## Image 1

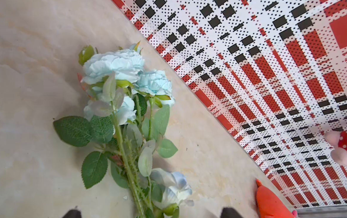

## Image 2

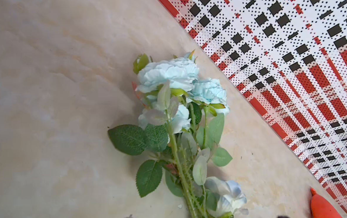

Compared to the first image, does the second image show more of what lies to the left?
yes
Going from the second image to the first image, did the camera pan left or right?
right
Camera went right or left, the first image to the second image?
left
